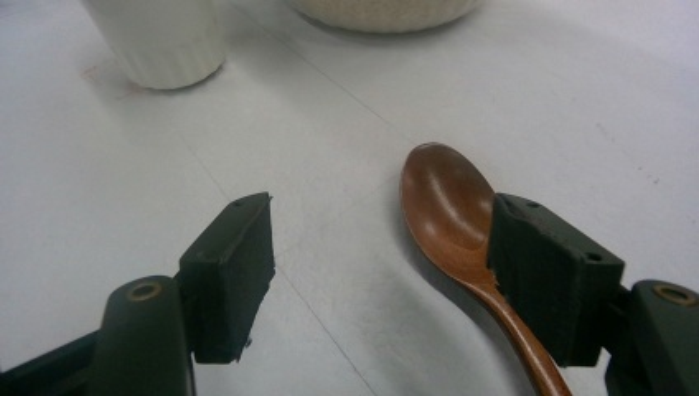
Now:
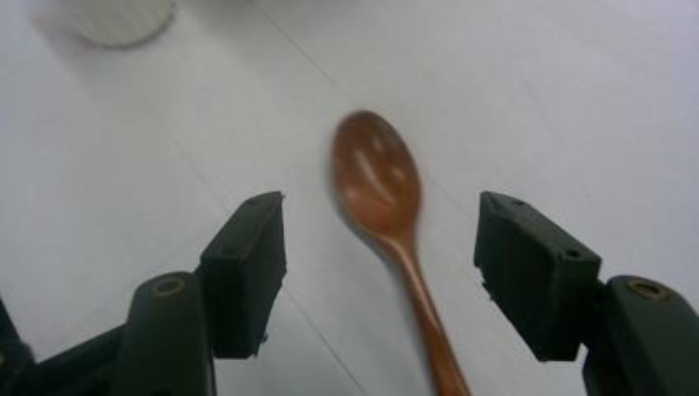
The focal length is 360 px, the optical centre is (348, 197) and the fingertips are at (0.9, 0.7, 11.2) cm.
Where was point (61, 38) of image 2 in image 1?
[107, 85]
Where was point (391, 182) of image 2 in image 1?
[480, 217]
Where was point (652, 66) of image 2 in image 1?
out of view
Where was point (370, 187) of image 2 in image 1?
[450, 222]
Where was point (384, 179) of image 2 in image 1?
[468, 214]
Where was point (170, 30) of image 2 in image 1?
[218, 78]
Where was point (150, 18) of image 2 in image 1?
[204, 66]
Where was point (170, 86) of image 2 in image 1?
[213, 126]
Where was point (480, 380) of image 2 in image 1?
out of view
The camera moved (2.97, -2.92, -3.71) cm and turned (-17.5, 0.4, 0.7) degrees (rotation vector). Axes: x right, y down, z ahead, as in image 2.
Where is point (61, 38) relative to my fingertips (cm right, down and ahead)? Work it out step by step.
In image 1: (107, 85)
Lens distortion: small
With the camera's turn undone = (107, 85) rotated by (17.5, -0.4, -0.7) degrees = (62, -50)
Shift in y = -50 - 38 = -88 px
Pixels from centre = -50 - 197 = -247 px
Depth = (focal length * move down - pixels from centre * move ahead) / shift = (360 * (-2.92) - (-247) * (-3.71)) / (-88) = (-1051.2 - 916.37) / (-88) = -1967.57 / (-88) = 22.4 cm
Right of the camera: about -18.1 cm
Down from the camera: about -10.0 cm
Offset = (right, down, depth) - fingertips = (-18.1, -10.0, 22.4) - (0.9, 0.7, 11.2) = (-19.0, -10.7, 11.2) cm
If I closed now, would that point be between the fingertips? no
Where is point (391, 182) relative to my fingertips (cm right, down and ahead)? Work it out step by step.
In image 1: (480, 217)
Lens distortion: small
With the camera's turn undone = (480, 217) rotated by (17.5, -0.4, -0.7) degrees = (481, 104)
Shift in x = 481 - 391 = 90 px
Pixels from centre = 481 - 348 = 133 px
Depth = (focal length * move right - pixels from centre * move ahead) / shift = (360 * 2.97 - 133 * (-3.71)) / 90 = (1069.2 - (-493.43)) / 90 = 1562.63 / 90 = 17.4 cm
Right of the camera = (x - centre x) * depth / focal length = (391 - 348) * 17.4 / 360 = 2.1 cm
Down from the camera = (y - centre y) * depth / focal length = (182 - 197) * 17.4 / 360 = -0.7 cm
Offset = (right, down, depth) - fingertips = (2.1, -0.7, 17.4) - (0.9, 0.7, 11.2) = (1.2, -1.4, 6.2) cm
If I closed now, would that point be between the fingertips? no
